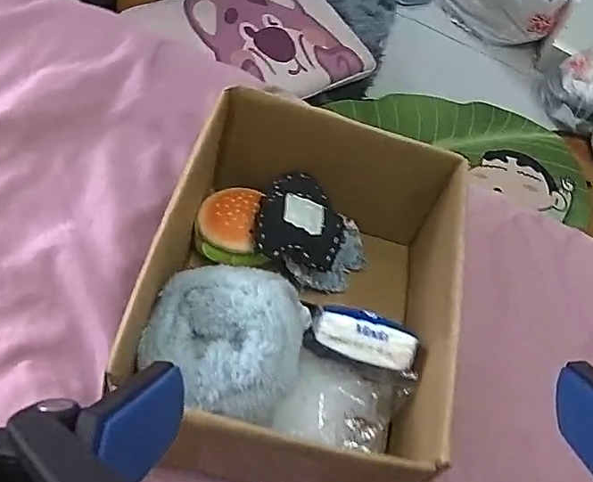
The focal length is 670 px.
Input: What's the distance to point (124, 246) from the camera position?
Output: Somewhere near 395 millimeters.
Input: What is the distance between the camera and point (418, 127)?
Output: Looks like 1126 millimeters.
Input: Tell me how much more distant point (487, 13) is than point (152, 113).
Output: Point (487, 13) is 816 millimeters farther back.
